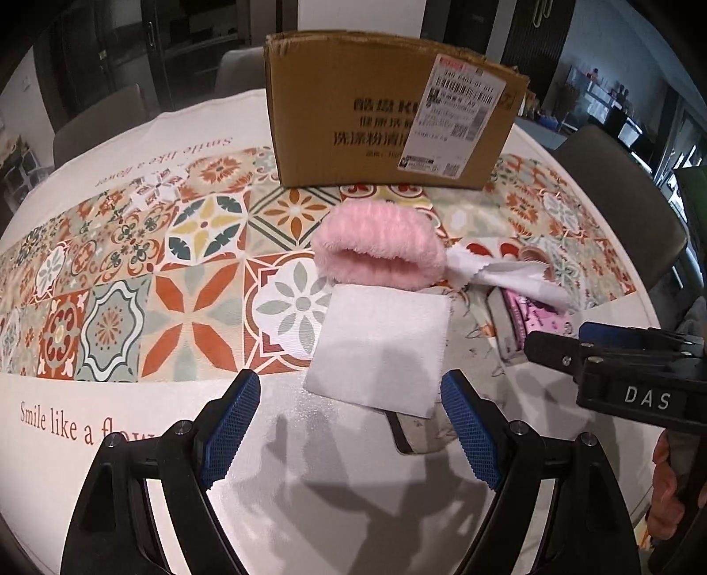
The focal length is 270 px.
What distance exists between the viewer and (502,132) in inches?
7.98

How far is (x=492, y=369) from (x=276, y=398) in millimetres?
134

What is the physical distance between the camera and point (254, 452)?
13.9 centimetres

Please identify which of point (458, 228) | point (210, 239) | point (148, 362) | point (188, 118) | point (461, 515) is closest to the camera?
point (461, 515)

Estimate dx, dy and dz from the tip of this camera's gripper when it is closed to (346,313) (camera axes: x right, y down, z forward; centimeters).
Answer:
(-0.3, -2.7, 5.1)

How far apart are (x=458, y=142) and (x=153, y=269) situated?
307 millimetres

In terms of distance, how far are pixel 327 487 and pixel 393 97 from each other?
281mm

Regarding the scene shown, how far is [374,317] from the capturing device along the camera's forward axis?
17.4 cm

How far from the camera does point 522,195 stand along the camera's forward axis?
11.38 inches

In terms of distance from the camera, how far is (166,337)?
0.17m

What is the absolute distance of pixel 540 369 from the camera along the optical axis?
0.17m

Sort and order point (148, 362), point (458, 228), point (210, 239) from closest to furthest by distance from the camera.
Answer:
point (148, 362) < point (210, 239) < point (458, 228)

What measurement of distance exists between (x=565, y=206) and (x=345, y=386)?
1.329 ft

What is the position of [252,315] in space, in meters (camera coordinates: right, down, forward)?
(-0.069, 0.010, 0.183)

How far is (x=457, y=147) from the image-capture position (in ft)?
0.72

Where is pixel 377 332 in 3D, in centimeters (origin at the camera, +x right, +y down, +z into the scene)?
(1.7, 2.0, 17.0)

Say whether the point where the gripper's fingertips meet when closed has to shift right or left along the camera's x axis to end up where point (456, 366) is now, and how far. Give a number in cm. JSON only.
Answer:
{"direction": "right", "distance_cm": 6.4}

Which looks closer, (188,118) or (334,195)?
(334,195)

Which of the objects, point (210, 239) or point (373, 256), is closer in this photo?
point (373, 256)

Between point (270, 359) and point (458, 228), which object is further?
point (458, 228)

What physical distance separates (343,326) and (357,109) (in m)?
0.17

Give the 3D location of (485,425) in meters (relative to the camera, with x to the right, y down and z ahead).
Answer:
(0.043, 0.040, 0.073)

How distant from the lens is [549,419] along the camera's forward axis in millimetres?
154

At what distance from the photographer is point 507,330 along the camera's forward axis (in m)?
0.17

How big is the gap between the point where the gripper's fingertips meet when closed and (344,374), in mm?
36

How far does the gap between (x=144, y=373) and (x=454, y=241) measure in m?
0.28

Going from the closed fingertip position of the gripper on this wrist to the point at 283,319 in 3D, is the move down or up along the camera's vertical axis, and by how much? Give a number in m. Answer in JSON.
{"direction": "up", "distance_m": 0.022}
